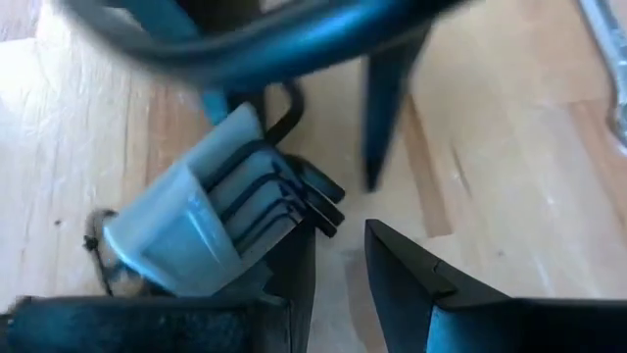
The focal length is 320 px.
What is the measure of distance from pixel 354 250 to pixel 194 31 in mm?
90

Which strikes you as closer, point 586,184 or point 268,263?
point 268,263

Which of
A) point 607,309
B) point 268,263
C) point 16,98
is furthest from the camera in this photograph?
point 16,98

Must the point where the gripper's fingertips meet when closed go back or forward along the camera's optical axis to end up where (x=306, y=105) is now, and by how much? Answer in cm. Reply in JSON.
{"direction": "forward", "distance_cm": 2.8}

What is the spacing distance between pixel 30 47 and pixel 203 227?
0.145 metres

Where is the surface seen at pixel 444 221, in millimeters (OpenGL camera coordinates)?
(49, -16, -119)

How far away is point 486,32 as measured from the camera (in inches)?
5.82

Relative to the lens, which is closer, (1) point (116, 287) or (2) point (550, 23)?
(1) point (116, 287)

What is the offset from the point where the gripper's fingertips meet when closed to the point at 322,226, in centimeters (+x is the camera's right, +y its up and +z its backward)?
(-0.7, 0.2, -0.6)

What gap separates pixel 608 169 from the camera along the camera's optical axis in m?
0.124

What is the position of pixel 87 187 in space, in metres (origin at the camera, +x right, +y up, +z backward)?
(-0.093, -0.004, -0.128)

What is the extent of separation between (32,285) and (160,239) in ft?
0.238

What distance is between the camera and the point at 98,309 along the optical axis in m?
0.035

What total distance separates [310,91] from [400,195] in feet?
0.195

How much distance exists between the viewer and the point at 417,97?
13.7 cm

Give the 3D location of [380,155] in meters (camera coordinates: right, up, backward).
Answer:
(0.020, 0.007, -0.098)

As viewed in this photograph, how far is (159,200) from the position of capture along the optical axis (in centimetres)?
8.6

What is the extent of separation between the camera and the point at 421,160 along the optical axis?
0.128 meters

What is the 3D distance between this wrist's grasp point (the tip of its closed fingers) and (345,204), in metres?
0.016

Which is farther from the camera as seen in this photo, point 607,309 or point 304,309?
point 304,309

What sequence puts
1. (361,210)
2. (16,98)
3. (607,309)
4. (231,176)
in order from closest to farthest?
(607,309) < (231,176) < (361,210) < (16,98)

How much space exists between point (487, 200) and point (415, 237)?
0.105 feet

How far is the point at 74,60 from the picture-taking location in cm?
15.0

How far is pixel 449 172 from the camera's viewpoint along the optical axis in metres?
0.126

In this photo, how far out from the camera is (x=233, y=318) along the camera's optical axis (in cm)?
3.5

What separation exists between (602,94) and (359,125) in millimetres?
106

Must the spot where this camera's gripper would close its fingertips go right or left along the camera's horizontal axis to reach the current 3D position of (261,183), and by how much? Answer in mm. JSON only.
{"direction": "left", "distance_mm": 28}
